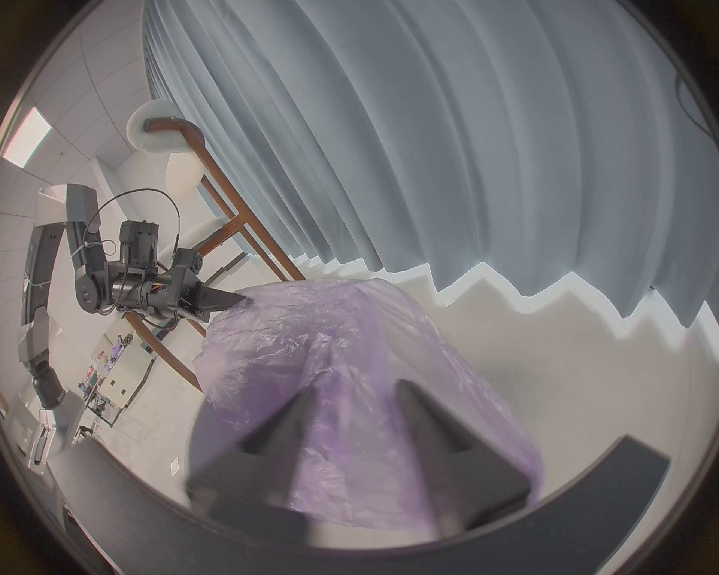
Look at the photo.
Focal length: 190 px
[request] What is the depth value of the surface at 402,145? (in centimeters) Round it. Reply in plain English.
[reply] The camera sees the surface at 402,145 at a depth of 28 centimeters.
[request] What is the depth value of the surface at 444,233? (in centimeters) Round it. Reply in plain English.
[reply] The camera sees the surface at 444,233 at a depth of 37 centimeters.
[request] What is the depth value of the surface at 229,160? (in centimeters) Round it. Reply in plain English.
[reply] The camera sees the surface at 229,160 at a depth of 81 centimeters.
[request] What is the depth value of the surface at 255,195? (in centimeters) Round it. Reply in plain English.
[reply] The camera sees the surface at 255,195 at a depth of 91 centimeters.
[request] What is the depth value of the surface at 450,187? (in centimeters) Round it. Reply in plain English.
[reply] The camera sees the surface at 450,187 at a depth of 33 centimeters.
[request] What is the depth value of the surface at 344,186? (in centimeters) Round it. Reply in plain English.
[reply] The camera sees the surface at 344,186 at a depth of 45 centimeters.
